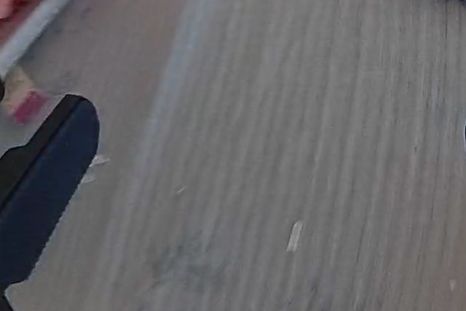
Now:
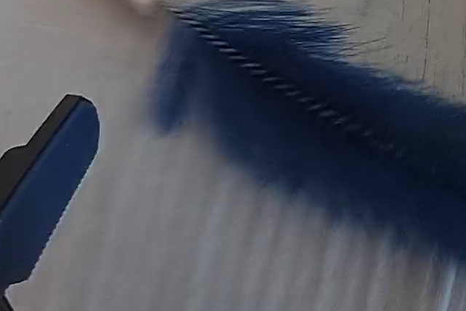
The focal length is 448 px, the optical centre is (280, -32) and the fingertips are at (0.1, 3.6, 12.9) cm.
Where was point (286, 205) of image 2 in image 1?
[462, 7]
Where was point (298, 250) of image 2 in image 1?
out of view
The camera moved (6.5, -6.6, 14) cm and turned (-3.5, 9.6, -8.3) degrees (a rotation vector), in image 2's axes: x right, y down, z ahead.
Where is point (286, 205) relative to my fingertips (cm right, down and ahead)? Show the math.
Same point in image 1: (462, 7)
Lens distortion: too large to triangulate
Depth ≈ 15.2 cm
Right of the camera ≈ 0.2 cm
Down from the camera ≈ 8.9 cm
Offset = (right, down, depth) - fingertips = (0.2, 8.9, 15.2) - (0.1, 3.6, 12.9) = (0.1, 5.3, 2.3) cm
Would the fingertips close on that exact spot? no
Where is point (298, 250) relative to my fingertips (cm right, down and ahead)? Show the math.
Same point in image 1: out of view, so can't triangulate
Depth ≈ 14.4 cm
Right of the camera ≈ 0.7 cm
Down from the camera ≈ 10.6 cm
Offset = (right, down, depth) - fingertips = (0.7, 10.6, 14.4) - (0.1, 3.6, 12.9) = (0.6, 7.0, 1.5) cm
Would the fingertips close on that exact spot? no
